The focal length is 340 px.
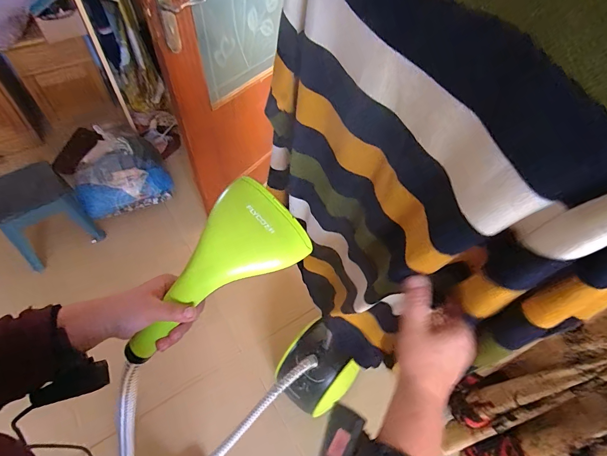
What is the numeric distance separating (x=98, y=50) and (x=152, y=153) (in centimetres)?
78.3

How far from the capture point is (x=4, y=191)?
138.2cm

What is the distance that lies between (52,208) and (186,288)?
4.392 feet

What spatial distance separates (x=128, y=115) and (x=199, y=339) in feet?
4.886

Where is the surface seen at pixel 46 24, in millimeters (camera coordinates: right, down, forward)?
(-1241, -981, 1623)

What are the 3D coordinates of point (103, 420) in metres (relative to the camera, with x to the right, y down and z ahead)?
(-0.652, 0.627, 1.095)

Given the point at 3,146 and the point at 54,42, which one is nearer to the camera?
the point at 54,42

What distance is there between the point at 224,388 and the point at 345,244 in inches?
39.58

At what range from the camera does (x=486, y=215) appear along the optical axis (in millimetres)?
236

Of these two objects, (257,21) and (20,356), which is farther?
(257,21)

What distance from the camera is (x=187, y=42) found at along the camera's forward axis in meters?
1.077

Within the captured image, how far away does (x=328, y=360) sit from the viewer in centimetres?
112.2

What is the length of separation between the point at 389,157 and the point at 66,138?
2.326 meters

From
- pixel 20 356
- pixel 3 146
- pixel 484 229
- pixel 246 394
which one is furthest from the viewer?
pixel 3 146

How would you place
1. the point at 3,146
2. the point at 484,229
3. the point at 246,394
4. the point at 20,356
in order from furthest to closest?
the point at 3,146 → the point at 246,394 → the point at 20,356 → the point at 484,229

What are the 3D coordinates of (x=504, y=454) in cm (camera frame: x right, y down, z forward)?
(49.7, 55.9, 82.9)

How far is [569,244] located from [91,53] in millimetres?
2352

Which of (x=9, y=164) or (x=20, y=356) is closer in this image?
(x=20, y=356)

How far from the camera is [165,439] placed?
115.0 centimetres

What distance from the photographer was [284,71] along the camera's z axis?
1.475ft

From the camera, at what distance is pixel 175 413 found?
1209 millimetres

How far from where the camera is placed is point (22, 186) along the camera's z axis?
1.402 m

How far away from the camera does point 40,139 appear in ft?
6.401
